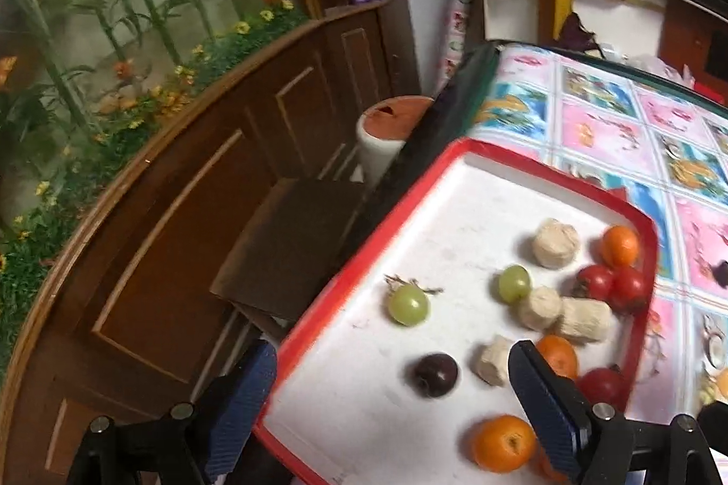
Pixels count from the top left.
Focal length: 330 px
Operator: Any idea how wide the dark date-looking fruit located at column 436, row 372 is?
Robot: Best guess: 27 millimetres.
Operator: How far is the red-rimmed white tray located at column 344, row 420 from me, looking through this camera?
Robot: Maybe 186 millimetres.
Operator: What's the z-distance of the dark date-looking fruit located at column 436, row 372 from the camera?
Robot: 178 millimetres from the camera.
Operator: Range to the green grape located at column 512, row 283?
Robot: It's roughly 211 millimetres from the lens.
